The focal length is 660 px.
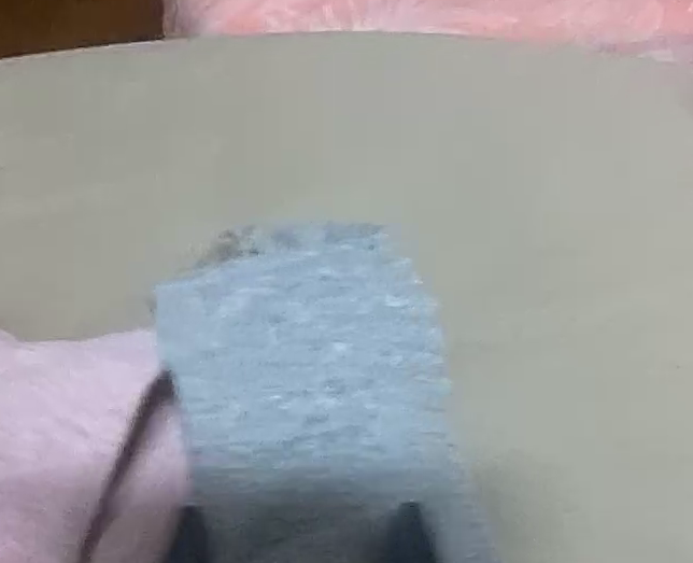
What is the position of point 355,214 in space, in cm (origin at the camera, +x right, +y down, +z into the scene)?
(0.3, -2.3, 22.7)

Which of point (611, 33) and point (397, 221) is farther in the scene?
point (611, 33)

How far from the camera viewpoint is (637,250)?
20.5 centimetres

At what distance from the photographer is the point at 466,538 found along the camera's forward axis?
0.388 feet

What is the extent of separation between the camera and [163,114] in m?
0.301

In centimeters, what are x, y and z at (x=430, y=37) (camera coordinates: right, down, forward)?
(4.7, -13.4, 34.3)

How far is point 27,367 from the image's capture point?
12.3 cm

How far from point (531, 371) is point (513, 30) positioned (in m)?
0.429

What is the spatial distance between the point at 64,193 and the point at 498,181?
0.175 metres

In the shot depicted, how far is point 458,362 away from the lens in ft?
0.575

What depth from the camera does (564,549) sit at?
0.133 meters

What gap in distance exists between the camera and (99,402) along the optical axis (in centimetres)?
12.3

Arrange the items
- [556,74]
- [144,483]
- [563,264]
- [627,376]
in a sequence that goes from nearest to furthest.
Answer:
[144,483] → [627,376] → [563,264] → [556,74]

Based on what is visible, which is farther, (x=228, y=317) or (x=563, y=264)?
(x=563, y=264)

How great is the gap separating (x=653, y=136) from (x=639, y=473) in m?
0.168

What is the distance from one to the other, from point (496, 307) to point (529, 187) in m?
0.064

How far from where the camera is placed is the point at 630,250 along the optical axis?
0.205m

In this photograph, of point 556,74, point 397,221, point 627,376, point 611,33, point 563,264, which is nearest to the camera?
point 627,376

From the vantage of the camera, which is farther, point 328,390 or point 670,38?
point 670,38

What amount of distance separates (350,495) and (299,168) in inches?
6.20

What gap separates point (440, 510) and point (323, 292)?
52 millimetres

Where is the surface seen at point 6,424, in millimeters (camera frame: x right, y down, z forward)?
(-66, 27, 115)

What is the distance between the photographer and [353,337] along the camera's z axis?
0.452 ft
